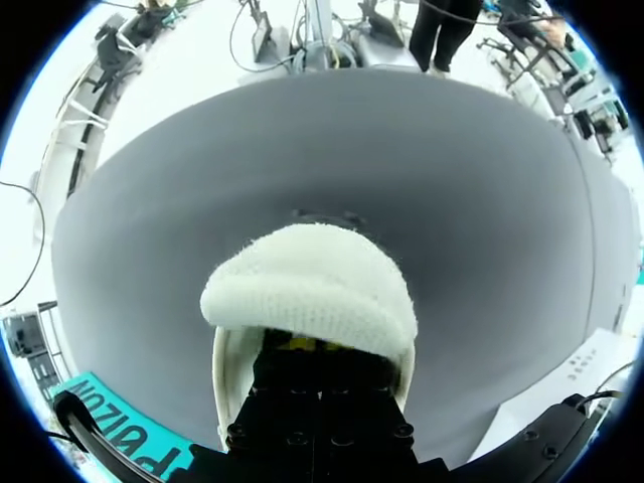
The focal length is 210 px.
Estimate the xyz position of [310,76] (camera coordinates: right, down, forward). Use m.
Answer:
(-0.012, -0.157, 0.149)

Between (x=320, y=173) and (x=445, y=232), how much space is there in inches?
3.98

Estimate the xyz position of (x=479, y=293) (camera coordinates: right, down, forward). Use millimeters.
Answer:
(126, 37, 134)

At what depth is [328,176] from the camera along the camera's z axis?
0.145m

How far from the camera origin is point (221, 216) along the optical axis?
149 millimetres

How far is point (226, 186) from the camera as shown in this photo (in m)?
0.150

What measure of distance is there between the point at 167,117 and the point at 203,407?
32.3cm

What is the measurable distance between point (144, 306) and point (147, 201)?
0.352 ft

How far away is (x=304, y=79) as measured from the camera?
14.9 cm

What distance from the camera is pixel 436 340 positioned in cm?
13.6

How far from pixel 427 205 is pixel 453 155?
2.16 inches

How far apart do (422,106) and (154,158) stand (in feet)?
0.882

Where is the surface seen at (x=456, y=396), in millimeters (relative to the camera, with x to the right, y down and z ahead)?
(125, 140, 132)

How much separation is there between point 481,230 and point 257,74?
2.972 feet

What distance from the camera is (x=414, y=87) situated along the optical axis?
14.2cm

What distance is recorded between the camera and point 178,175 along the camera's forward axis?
6.07 inches

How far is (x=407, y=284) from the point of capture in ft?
0.457

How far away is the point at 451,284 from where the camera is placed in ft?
0.448
